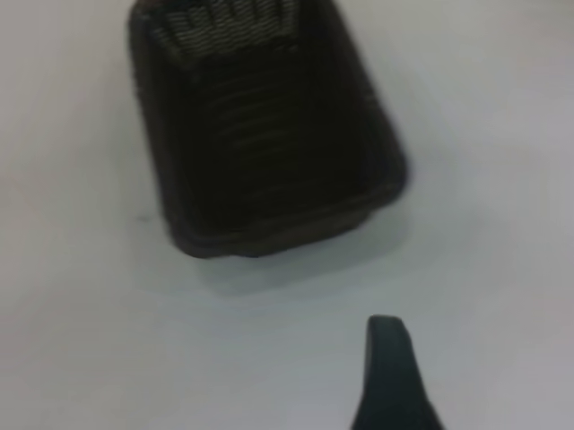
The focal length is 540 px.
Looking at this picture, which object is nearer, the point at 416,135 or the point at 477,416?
the point at 477,416

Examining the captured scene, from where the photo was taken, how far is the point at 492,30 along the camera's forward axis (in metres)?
0.621

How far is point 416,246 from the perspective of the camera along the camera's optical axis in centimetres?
49.7

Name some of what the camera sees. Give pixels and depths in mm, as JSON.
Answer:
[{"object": "basket", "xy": [179, 224], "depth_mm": 412}]

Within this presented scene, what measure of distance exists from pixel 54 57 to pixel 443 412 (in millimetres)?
573

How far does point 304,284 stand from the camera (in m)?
0.489

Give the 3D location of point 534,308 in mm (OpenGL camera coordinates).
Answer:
(210, -75, -460)

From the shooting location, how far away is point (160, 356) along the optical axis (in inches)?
18.51

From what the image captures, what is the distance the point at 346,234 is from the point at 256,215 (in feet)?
0.287

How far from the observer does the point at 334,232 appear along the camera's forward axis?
0.476 m

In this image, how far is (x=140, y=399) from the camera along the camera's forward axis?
0.455 metres

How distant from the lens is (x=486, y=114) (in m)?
0.564

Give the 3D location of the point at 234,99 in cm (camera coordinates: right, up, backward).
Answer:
(-5.1, 13.0, -58.9)

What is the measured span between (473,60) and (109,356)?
1.574 feet

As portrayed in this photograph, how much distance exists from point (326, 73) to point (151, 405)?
0.341 meters

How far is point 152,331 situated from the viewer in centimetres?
48.2

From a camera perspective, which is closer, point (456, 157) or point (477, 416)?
point (477, 416)
